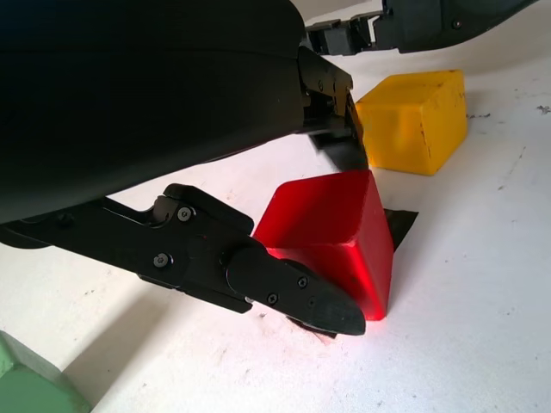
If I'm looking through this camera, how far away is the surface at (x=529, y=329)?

About 13.4 centimetres

